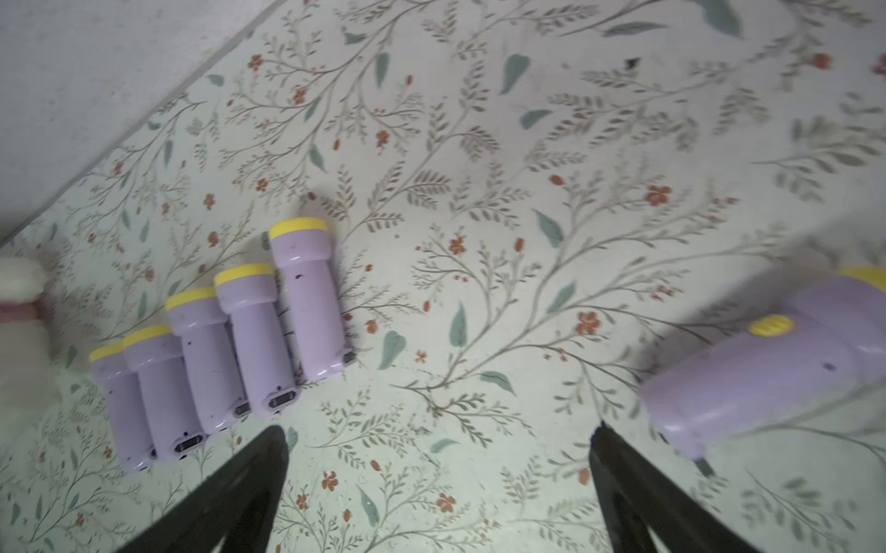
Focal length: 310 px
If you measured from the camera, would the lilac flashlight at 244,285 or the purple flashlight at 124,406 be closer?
The lilac flashlight

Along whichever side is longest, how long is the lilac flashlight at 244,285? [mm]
119 millimetres

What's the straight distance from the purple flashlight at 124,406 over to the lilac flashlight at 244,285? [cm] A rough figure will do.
20 centimetres

